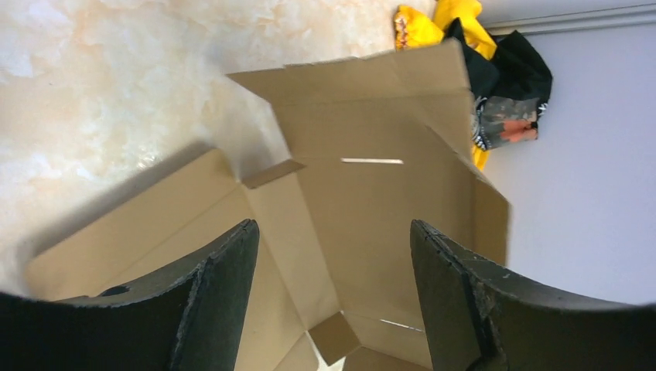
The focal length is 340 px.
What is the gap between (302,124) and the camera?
31.9 cm

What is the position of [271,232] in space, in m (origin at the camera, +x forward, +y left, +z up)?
(0.383, 0.071, -0.053)

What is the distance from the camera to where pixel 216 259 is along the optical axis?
3.83 inches

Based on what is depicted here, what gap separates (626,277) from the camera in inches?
26.75

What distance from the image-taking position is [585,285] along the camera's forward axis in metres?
0.723

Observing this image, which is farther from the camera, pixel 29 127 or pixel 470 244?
pixel 470 244

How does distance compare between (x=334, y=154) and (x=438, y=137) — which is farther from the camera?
(x=334, y=154)

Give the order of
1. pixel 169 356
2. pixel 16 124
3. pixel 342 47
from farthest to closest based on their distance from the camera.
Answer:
pixel 342 47 → pixel 16 124 → pixel 169 356

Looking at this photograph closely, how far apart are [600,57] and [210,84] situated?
797mm

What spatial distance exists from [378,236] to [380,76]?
0.613ft

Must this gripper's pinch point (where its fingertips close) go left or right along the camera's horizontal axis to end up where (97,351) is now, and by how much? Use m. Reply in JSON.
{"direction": "left", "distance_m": 0.038}

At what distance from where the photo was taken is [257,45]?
1.077 ft

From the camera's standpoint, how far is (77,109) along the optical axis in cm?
22.3

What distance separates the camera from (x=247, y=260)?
0.423 feet

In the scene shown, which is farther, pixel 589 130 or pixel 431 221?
pixel 589 130

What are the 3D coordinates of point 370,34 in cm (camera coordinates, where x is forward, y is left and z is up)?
(47.3, -5.2, 21.5)

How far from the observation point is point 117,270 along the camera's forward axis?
25.9cm

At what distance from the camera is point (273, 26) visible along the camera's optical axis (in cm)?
33.9

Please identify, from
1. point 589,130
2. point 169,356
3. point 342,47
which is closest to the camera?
point 169,356

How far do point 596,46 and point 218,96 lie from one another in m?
0.792

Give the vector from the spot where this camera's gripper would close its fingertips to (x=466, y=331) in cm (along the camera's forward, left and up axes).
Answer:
(-6.3, -3.5, -1.9)

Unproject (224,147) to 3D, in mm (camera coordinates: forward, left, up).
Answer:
(319, 104, 37)

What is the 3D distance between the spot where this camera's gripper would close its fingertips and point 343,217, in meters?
0.222

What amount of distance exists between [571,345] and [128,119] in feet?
0.933

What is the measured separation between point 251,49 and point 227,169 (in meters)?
0.119

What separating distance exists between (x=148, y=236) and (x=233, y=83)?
15.5 cm

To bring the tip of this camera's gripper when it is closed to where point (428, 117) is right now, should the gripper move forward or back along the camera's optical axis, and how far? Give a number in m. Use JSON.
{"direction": "forward", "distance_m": 0.086}
